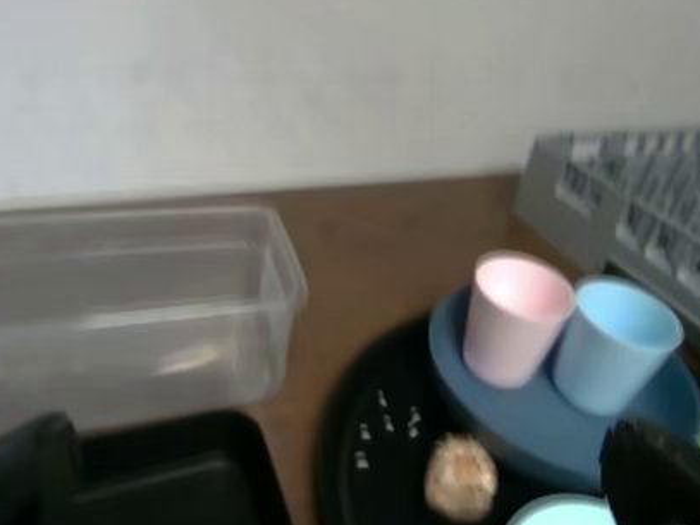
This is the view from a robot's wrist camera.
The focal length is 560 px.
[INFO] the surface at (640, 179) depth estimate (centimetres): 69.6
[INFO] viewer distance to the surface at (212, 277) (centimetres): 47.0
[INFO] range to the surface at (599, 159) (centimetres): 69.1
[INFO] closest to lens, the surface at (386, 207) or the surface at (594, 518): surface at (594, 518)
[INFO] foreground pick, the surface at (71, 401) vs the surface at (647, 391): surface at (71, 401)
